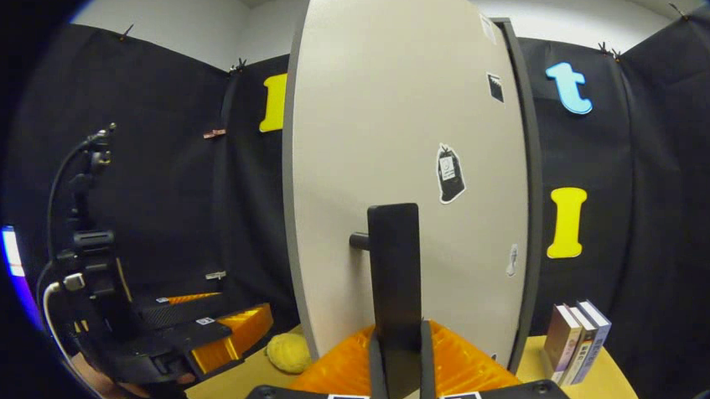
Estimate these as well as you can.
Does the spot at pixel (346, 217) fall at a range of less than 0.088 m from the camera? No.
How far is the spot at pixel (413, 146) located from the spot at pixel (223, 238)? 1.219 m.
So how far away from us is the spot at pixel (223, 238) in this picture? 1.167 m.
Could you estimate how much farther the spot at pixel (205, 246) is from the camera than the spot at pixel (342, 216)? 1.001 m.
